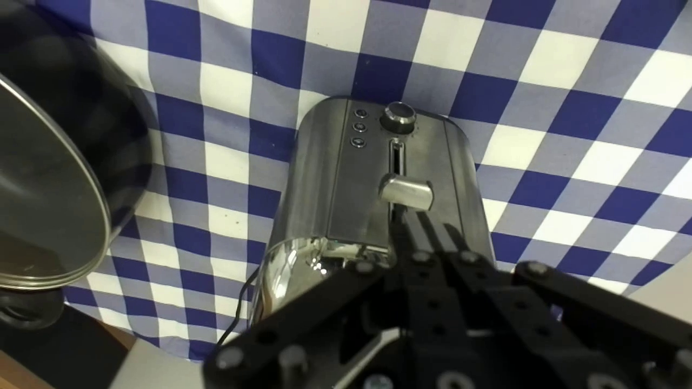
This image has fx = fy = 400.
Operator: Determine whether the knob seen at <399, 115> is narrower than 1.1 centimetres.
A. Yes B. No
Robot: B
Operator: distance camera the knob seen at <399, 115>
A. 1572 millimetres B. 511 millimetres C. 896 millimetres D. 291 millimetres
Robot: D
